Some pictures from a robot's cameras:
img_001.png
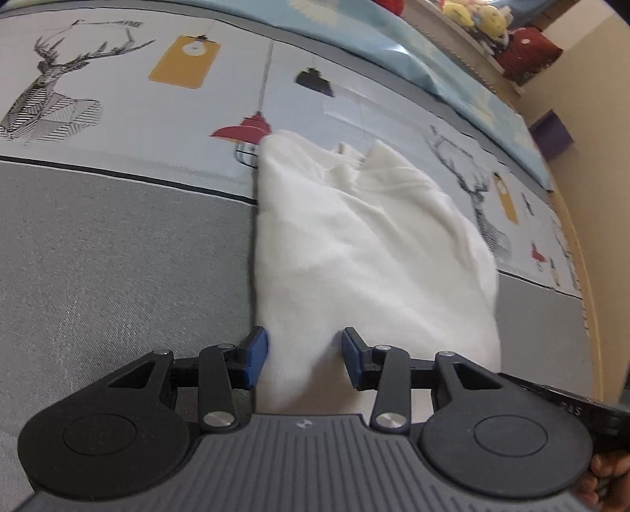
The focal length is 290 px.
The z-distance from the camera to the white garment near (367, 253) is 199 millimetres.
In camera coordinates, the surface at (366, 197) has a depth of 229 millimetres.
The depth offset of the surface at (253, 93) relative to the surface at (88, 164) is 105 millimetres.
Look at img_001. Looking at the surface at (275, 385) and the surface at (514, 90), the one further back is the surface at (514, 90).
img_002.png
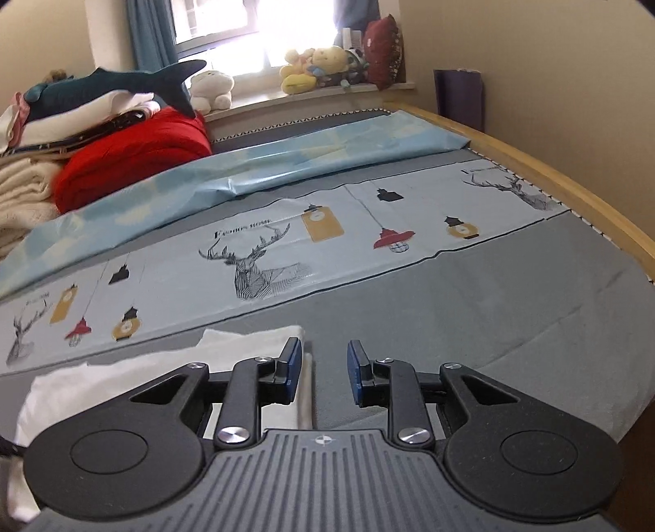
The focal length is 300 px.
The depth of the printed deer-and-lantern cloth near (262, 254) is 538 millimetres.
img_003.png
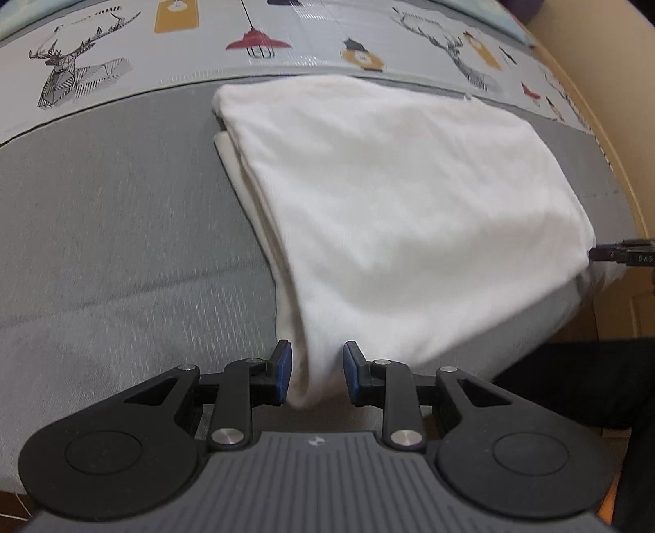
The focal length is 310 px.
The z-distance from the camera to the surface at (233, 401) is 74 millimetres.
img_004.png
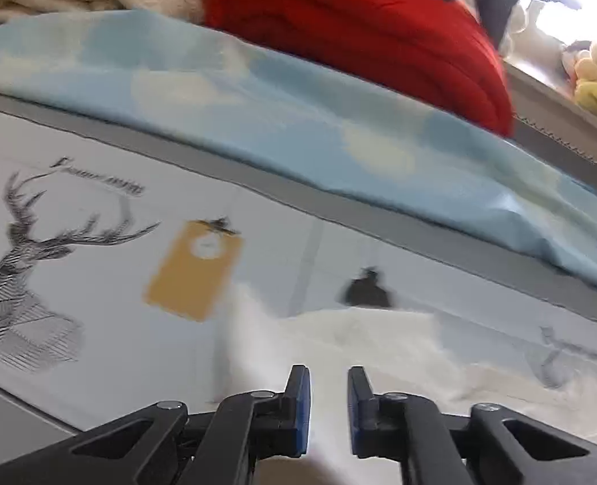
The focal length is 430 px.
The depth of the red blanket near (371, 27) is 598 millimetres.
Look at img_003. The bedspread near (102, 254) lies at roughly 184 millimetres from the camera.
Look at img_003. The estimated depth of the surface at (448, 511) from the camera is 38 millimetres.
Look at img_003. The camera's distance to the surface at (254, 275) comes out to 214 millimetres.
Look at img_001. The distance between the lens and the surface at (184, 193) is 199 millimetres.
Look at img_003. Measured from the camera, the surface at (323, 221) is 198 millimetres away.
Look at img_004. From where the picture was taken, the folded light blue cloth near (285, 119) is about 585 millimetres away.
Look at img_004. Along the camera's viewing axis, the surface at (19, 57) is 578 millimetres out.
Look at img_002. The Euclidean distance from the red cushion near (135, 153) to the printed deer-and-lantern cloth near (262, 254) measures 597 millimetres.
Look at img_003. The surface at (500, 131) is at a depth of 320 millimetres.
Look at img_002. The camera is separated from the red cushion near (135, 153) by 742 millimetres.
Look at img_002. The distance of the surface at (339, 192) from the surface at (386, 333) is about 408 millimetres.
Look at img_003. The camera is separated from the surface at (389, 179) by 231 millimetres.
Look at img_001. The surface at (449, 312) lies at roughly 203 millimetres from the camera.
